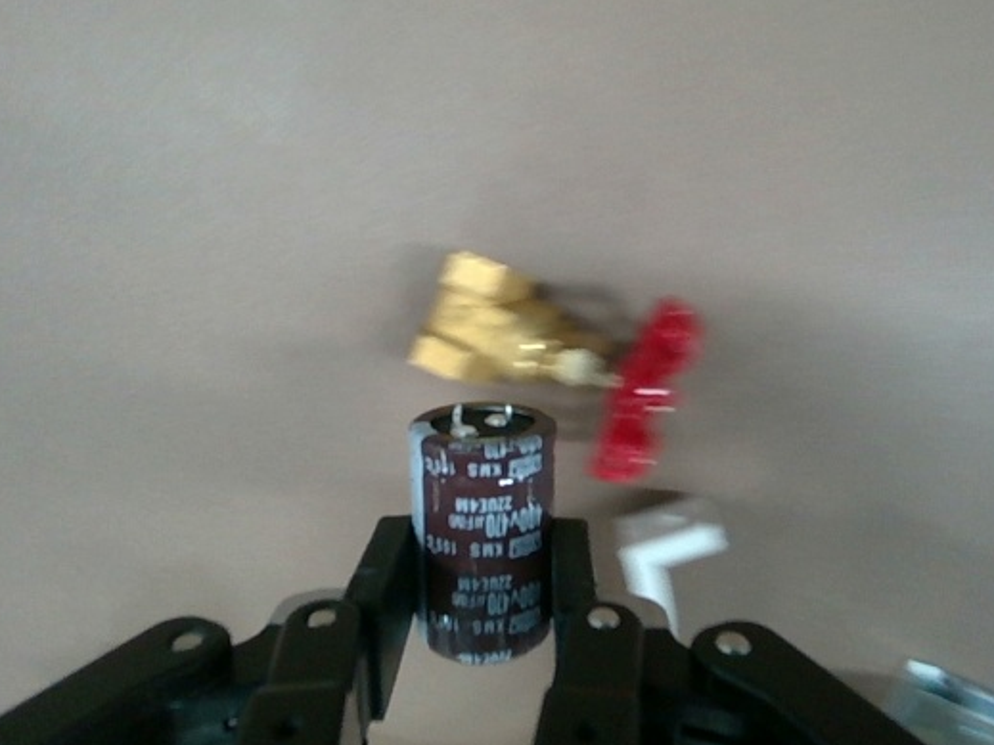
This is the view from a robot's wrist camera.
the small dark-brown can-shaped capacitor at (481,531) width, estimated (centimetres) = 3
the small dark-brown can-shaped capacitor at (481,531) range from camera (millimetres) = 144
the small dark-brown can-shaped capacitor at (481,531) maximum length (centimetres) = 5
